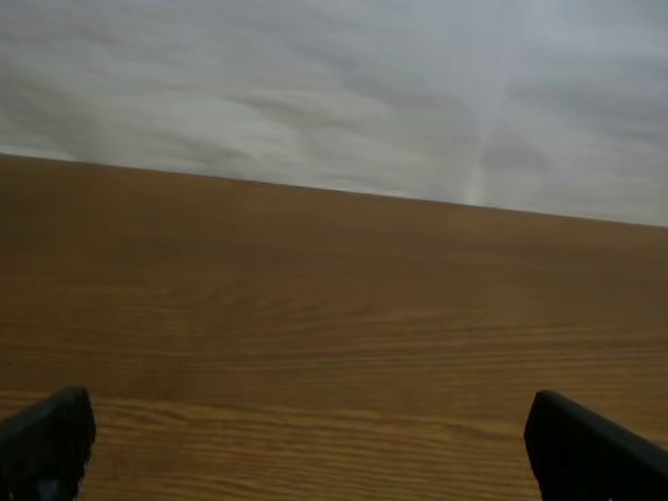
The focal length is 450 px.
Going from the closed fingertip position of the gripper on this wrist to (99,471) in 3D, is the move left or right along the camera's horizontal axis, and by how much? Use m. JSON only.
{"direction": "left", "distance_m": 0.129}

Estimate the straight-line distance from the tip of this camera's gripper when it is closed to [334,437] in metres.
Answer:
0.218

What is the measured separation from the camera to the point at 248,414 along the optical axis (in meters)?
0.300

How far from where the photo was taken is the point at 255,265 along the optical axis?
45.0cm

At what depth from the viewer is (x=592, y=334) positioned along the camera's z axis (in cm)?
44.2

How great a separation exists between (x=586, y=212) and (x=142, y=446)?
0.673 meters

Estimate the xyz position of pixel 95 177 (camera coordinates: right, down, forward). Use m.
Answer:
(-0.307, -0.094, 0.560)

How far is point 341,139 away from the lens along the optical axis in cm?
60.7

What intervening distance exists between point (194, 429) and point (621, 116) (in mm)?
644

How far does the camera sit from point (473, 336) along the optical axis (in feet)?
1.351

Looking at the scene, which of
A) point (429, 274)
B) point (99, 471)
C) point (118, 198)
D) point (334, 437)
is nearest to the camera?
point (99, 471)

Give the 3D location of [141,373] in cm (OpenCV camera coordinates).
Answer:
(-13.8, 8.8, 31.3)

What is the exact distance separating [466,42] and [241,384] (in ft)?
1.566

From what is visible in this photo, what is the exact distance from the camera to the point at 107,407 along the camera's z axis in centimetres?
28.6

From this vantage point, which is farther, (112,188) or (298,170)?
(298,170)

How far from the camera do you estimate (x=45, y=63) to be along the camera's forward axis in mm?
514

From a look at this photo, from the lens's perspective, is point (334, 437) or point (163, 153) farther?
point (163, 153)

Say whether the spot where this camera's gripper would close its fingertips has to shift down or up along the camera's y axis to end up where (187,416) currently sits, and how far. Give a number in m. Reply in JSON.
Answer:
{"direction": "down", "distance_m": 0.074}

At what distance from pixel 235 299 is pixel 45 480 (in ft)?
1.050

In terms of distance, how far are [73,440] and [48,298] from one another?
1.083 feet

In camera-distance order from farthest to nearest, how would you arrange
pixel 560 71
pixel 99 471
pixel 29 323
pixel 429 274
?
pixel 560 71
pixel 429 274
pixel 29 323
pixel 99 471

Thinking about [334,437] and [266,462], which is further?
[334,437]

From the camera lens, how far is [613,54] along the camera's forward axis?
573 mm

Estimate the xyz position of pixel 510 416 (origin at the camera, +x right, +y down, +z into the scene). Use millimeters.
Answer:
(128, 122, 337)

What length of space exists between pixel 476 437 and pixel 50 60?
0.597 m

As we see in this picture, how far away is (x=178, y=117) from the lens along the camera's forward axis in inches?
22.30

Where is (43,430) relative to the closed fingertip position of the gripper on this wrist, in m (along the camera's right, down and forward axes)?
(-0.047, -0.003, -0.017)
